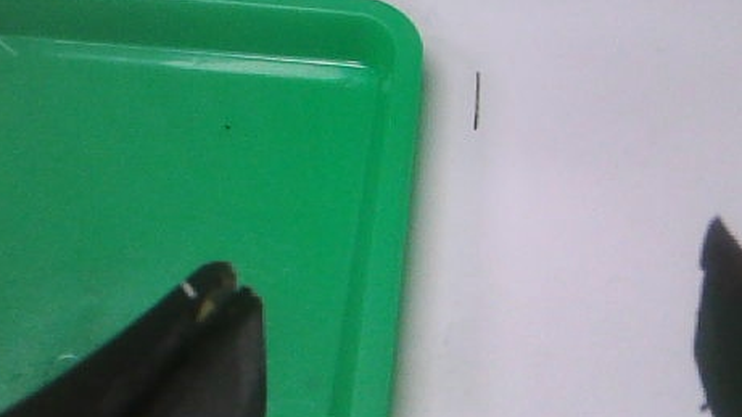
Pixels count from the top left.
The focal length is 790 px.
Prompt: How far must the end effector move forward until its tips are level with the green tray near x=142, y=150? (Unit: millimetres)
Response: Approx. 252 millimeters.

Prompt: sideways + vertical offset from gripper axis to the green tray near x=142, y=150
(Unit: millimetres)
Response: Left 158 millimeters; down 88 millimeters.

